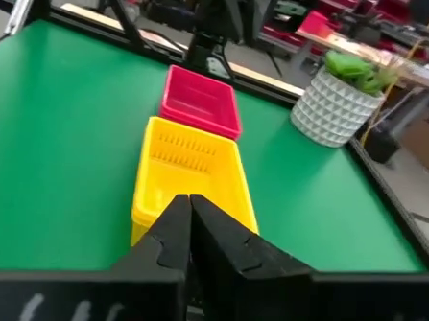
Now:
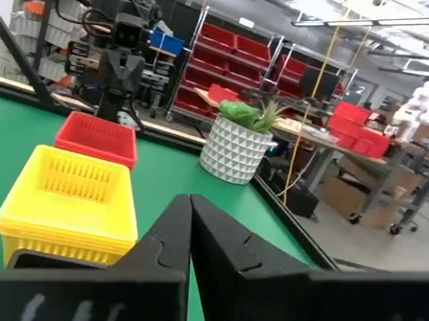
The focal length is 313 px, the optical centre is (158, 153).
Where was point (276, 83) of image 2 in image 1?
[376, 2]
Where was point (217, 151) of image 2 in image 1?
[314, 111]
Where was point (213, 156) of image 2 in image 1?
[309, 115]
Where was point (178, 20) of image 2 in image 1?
out of view
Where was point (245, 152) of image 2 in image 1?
[347, 115]
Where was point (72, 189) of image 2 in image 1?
[178, 159]
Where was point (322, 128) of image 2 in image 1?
[428, 65]
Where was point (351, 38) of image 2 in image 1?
out of view
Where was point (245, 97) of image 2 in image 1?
[333, 20]
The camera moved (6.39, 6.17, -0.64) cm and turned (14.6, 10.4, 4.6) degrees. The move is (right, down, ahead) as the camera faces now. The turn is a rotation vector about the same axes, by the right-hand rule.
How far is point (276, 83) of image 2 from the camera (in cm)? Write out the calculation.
Same point in image 1: (376, 2)
Lens distortion: small
Corrected for the turn = (376, 2) rotated by (-14.6, -10.4, -4.6) degrees = (279, 89)
Shift in y = 89 - 83 = 6 px, too small to triangulate
Depth by eye: about 371.7 cm
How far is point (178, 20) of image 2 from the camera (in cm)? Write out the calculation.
Same point in image 1: out of view, so can't triangulate
Depth by eye: about 367.3 cm
